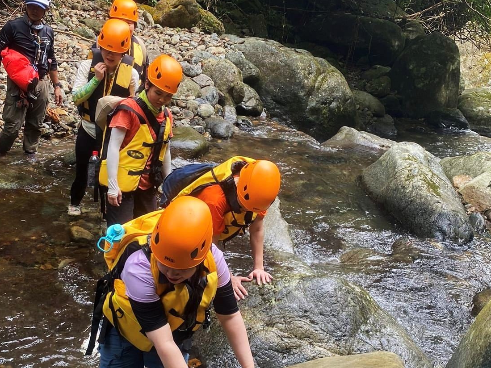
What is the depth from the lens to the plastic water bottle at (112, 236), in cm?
327.1
